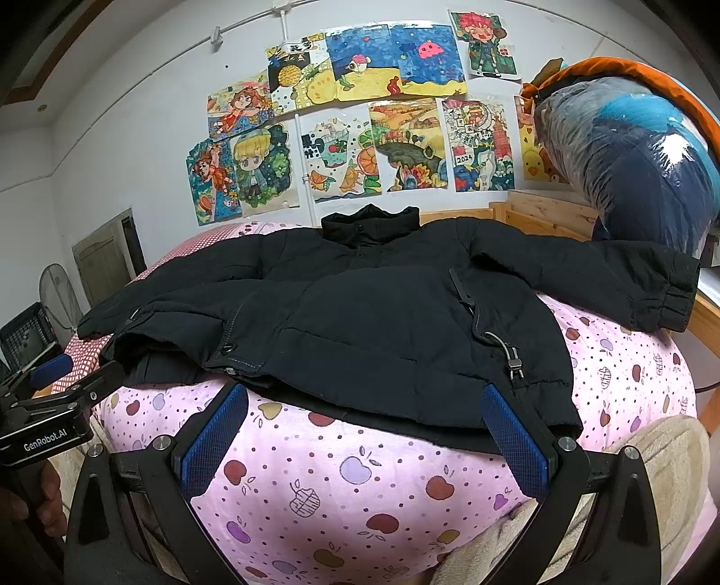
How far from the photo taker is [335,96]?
32.72 inches

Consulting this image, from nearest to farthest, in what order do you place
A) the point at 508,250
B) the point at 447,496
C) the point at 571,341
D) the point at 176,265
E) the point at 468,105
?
the point at 447,496
the point at 571,341
the point at 508,250
the point at 176,265
the point at 468,105

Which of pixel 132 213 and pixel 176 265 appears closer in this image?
pixel 176 265

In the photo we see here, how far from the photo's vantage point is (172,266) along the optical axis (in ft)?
1.60

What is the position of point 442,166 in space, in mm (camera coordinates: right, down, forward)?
(308, -524, 931)

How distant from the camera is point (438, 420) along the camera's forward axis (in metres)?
0.16

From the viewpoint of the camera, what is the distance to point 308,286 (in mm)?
239

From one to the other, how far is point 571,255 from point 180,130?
149.0 centimetres

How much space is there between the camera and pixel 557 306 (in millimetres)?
295

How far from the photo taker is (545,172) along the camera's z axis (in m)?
0.88

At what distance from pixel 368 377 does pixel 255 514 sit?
0.13m

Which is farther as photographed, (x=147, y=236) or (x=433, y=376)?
(x=147, y=236)

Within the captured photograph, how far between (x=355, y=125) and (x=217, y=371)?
3.324 ft

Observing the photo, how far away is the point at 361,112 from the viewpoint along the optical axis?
2.839 feet

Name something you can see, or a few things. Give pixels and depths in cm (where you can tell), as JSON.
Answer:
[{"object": "toggle cord", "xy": [511, 356]}, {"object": "wooden bed rail", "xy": [554, 212], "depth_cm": 61.0}, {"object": "beige blanket", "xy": [681, 474]}]

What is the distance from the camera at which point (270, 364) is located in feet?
0.57

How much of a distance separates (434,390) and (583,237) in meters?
0.60

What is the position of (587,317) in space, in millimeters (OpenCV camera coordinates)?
(283, 16, 262)
